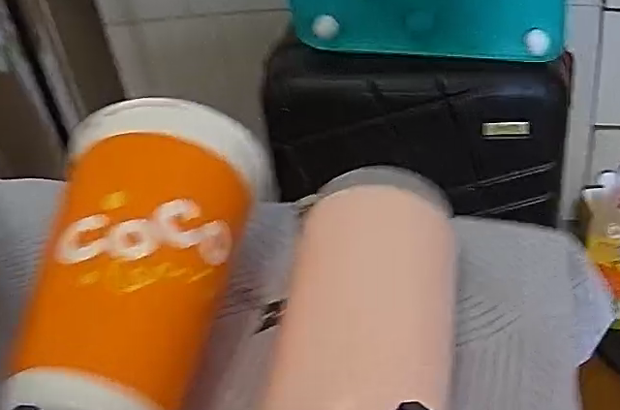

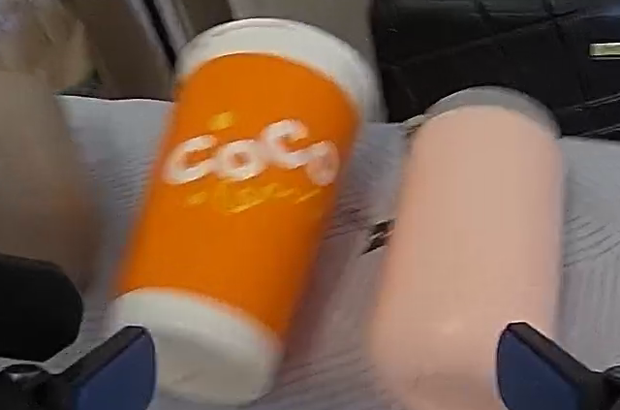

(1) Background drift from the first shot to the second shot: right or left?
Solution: Right
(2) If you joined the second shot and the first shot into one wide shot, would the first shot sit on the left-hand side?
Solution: No
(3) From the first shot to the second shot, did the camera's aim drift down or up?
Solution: Down
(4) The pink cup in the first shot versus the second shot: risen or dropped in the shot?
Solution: Dropped
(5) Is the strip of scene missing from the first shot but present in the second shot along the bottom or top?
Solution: Bottom
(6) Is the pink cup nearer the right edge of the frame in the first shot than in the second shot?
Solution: No
